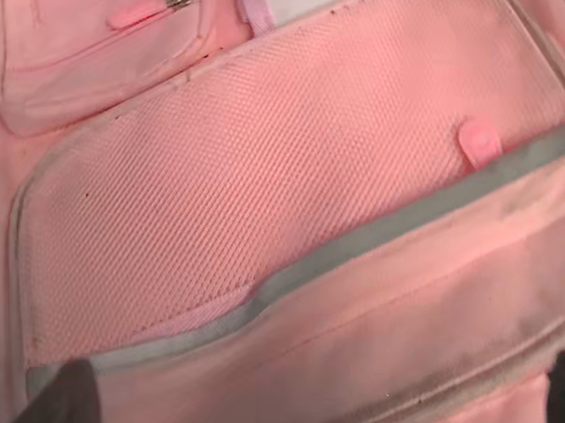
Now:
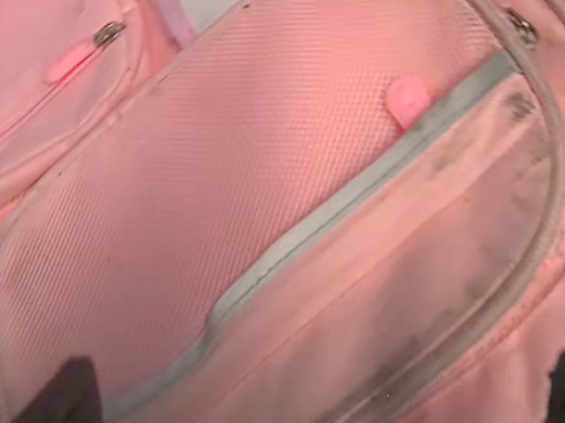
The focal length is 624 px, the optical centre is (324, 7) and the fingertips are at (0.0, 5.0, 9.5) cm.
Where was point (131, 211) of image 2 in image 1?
[188, 171]
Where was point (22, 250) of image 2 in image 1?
[66, 179]
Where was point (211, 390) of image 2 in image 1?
[249, 357]
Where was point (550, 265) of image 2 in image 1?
out of view
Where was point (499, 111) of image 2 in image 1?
out of view
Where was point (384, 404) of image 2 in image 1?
[430, 409]
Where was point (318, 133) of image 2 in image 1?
[388, 148]
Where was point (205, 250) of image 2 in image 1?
[261, 227]
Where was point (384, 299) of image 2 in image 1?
[437, 314]
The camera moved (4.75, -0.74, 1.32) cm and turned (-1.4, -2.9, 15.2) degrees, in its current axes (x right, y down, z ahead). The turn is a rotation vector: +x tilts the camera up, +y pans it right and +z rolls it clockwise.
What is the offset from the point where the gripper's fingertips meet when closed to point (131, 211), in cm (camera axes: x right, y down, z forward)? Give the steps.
In image 1: (188, 171)
Lens distortion: small
Corrected for the turn = (188, 171) rotated by (1.4, 2.9, -15.2) degrees = (266, 179)
Disparity in x = 266 − 131 = 135 px
Pixels from centre = 266 − 324 = -58 px
Depth = (focal length × move right − pixels from centre × move ahead) / disparity = (624 × 4.75 − (-58) × 1.32) / 135 = (2964 − (-76.56)) / 135 = 3040.56 / 135 = 22.5 cm
Right of the camera ≈ -6.9 cm
Down from the camera ≈ 6.8 cm
Offset = (right, down, depth) − fingertips = (-6.9, 6.8, 22.5) − (0.0, 5.0, 9.5) = (-6.9, 1.8, 13.0) cm
Between the fingers? no
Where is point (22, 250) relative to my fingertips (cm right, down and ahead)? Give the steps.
In image 1: (66, 179)
Lens distortion: small
Corrected for the turn = (66, 179) rotated by (1.4, 2.9, -15.2) degrees = (154, 216)
Disparity in x = 154 − 22 = 132 px
Pixels from centre = 154 − 324 = -170 px
Depth = (focal length × move right − pixels from centre × move ahead) / disparity = (624 × 4.75 − (-170) × 1.32) / 132 = (2964 − (-224.4)) / 132 = 3188.4 / 132 = 24.2 cm
Right of the camera ≈ -11.6 cm
Down from the camera ≈ 8.7 cm
Offset = (right, down, depth) − fingertips = (-11.6, 8.7, 24.2) − (0.0, 5.0, 9.5) = (-11.6, 3.7, 14.7) cm
Between the fingers? no
